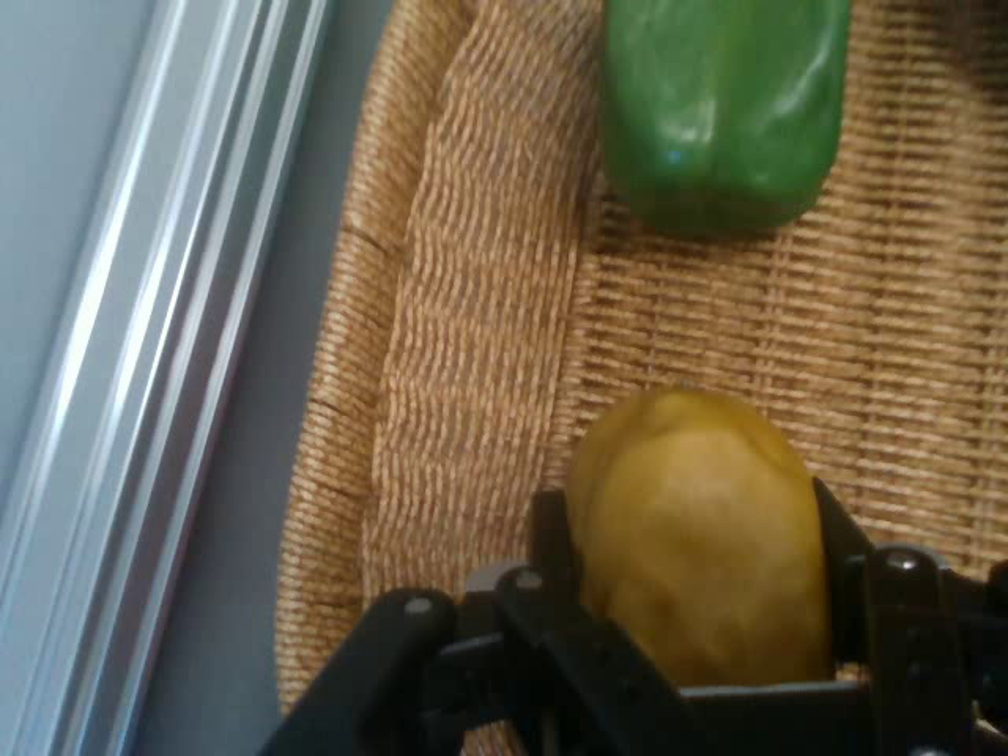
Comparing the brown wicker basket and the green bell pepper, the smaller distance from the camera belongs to the green bell pepper.
